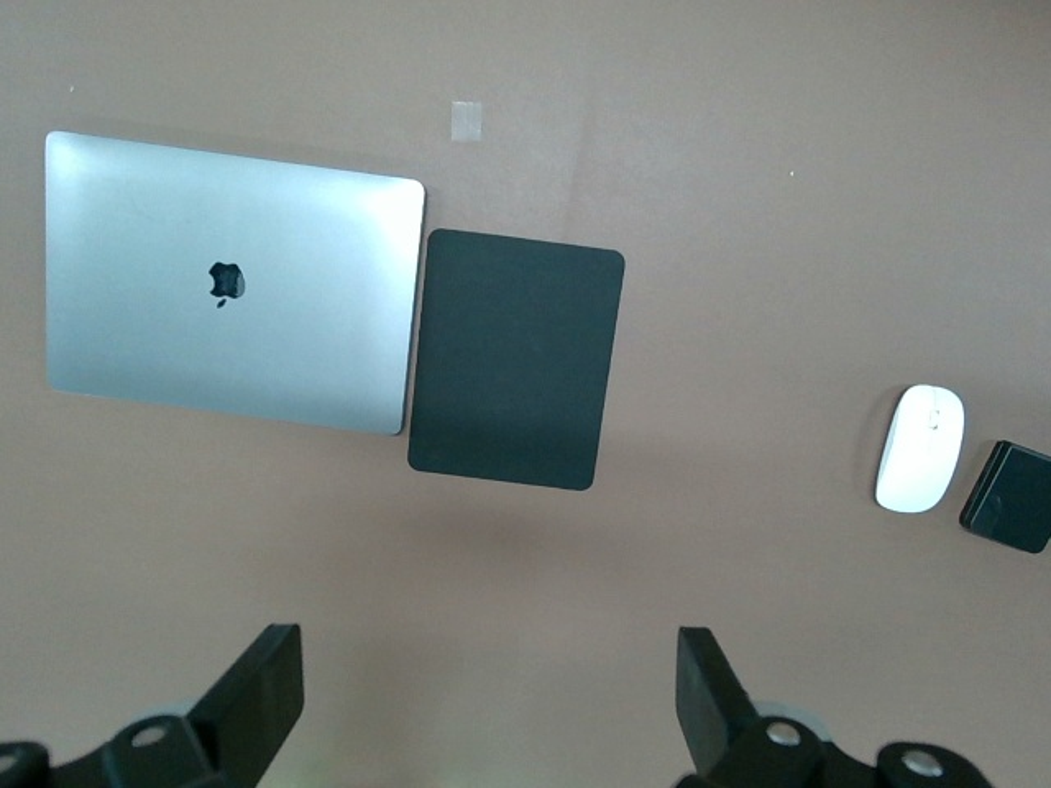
Prompt: Longest visible extent of the white mouse at (922,452)? Answer in a sentence.
Response: The maximum extent of the white mouse at (922,452) is roughly 10.8cm.

Prompt: Am I right that the silver laptop at (220,283) is wider than 10cm?
Response: yes

Prompt: is the white mouse at (922,452) thinner than 10cm across
Response: yes

